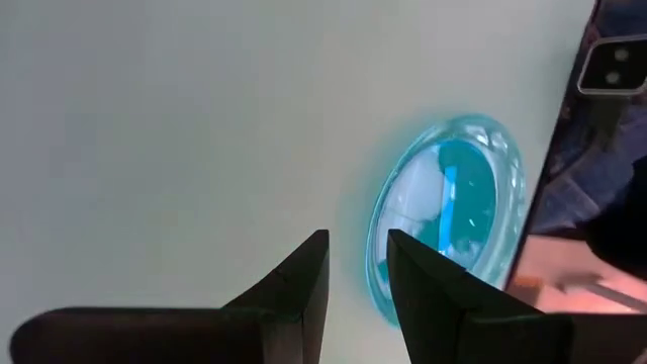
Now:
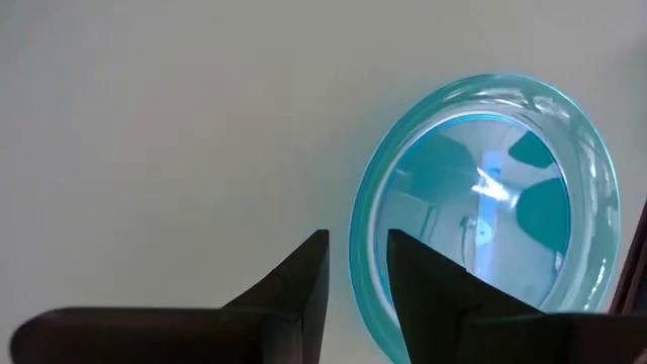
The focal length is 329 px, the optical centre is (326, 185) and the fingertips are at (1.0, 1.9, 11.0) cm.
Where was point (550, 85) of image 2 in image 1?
[504, 124]
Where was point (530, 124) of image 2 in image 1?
[485, 152]
